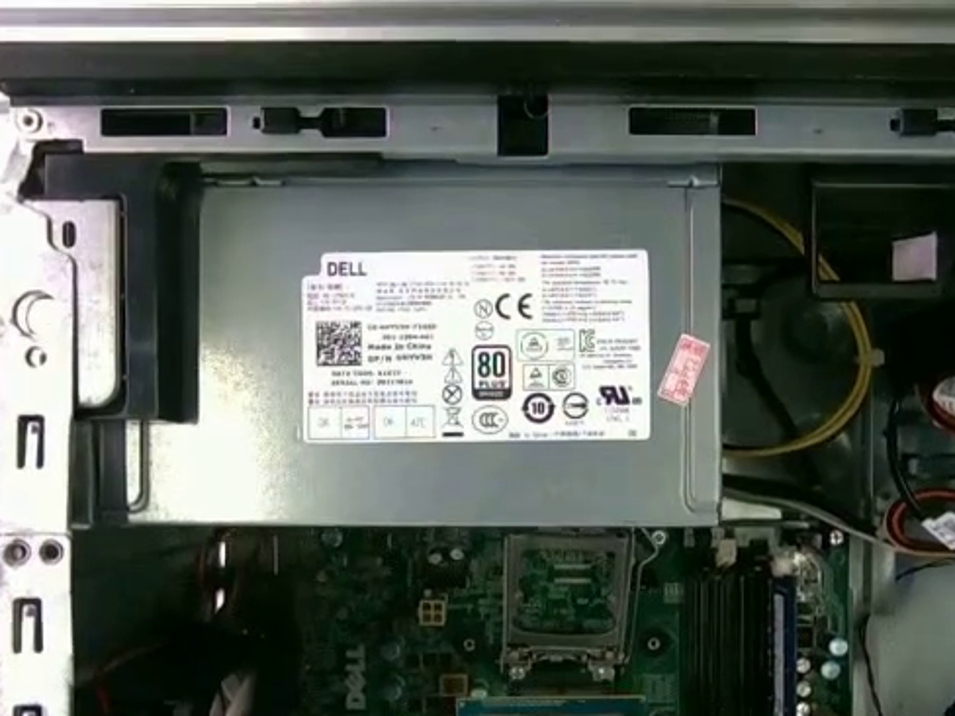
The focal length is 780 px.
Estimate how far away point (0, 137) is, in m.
0.330
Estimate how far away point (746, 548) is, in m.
0.306
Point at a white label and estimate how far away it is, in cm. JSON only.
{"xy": [460, 347], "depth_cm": 17.3}
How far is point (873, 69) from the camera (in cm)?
15.8
